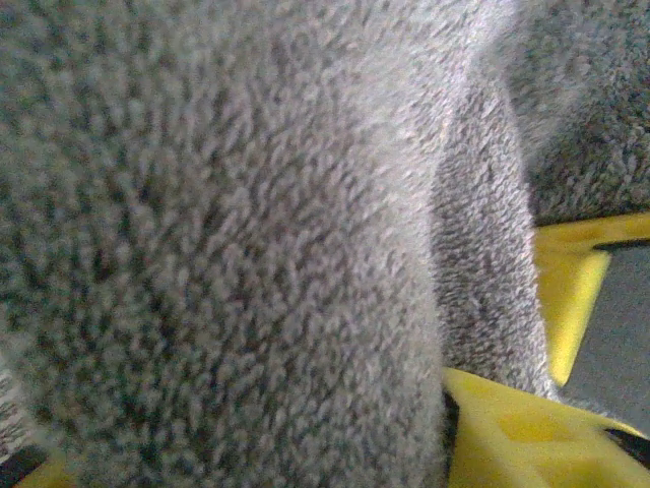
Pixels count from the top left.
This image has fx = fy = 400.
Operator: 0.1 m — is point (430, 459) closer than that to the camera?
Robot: Yes.
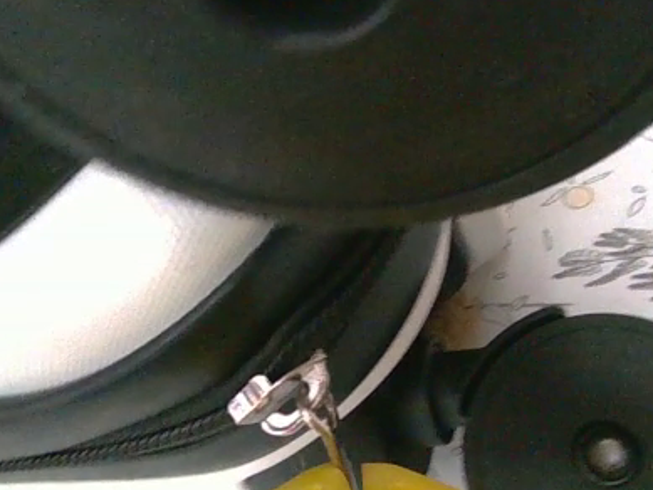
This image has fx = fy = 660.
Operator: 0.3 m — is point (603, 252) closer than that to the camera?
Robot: Yes.
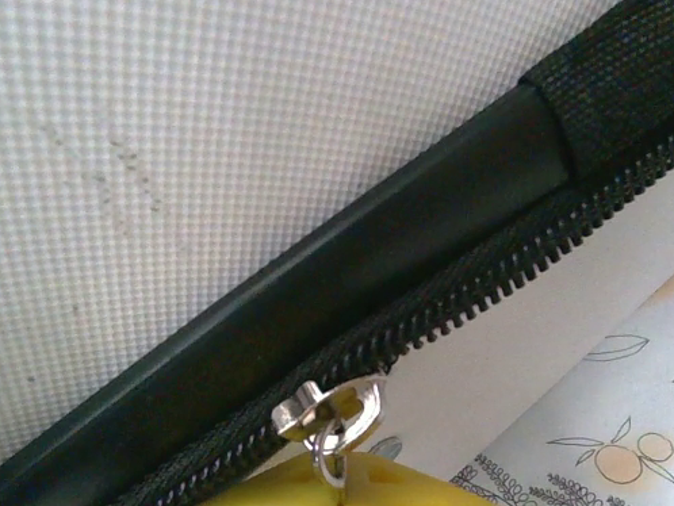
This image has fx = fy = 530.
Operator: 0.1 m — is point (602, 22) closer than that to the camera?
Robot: Yes.
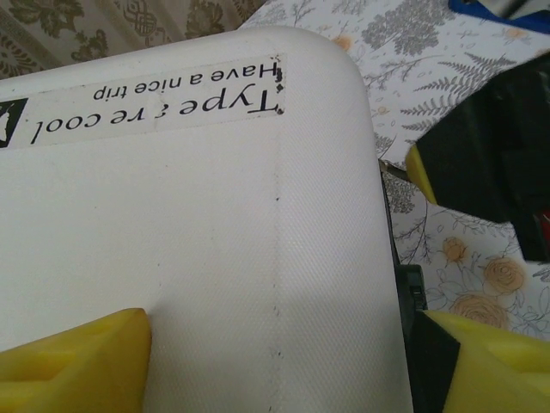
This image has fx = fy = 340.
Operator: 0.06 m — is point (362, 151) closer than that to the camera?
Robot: No.
